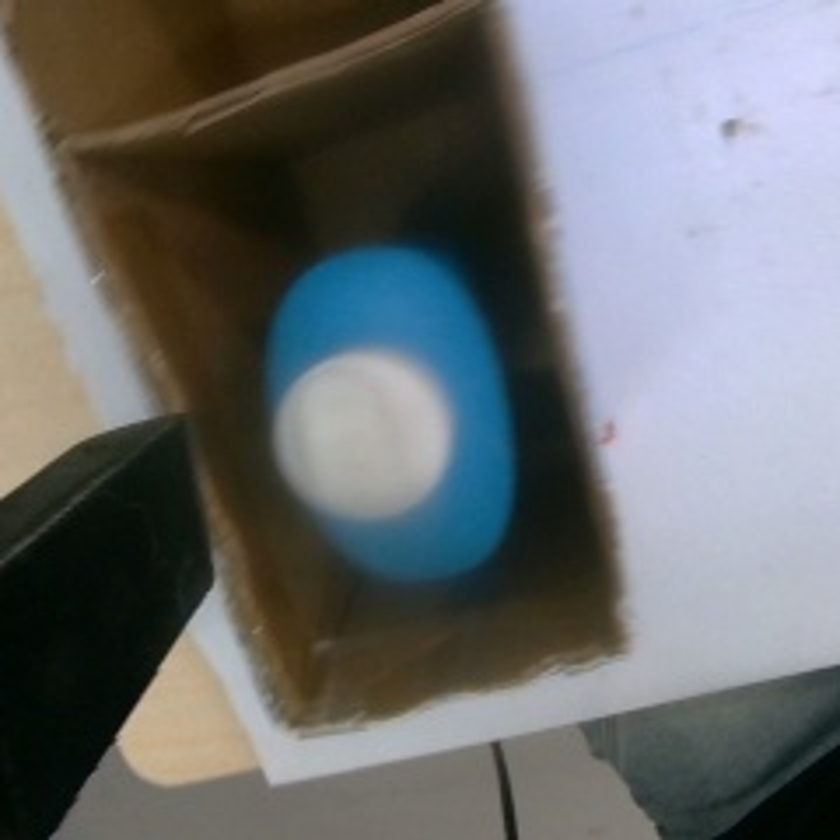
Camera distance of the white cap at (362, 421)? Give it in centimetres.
13.6
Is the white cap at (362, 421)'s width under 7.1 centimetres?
yes
